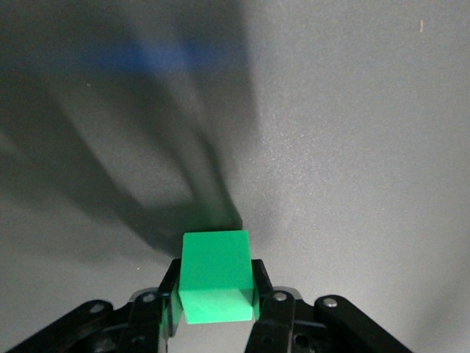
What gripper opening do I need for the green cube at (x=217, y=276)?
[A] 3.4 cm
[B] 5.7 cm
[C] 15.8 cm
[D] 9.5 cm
[A]
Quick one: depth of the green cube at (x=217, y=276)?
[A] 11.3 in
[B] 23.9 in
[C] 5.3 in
[C]
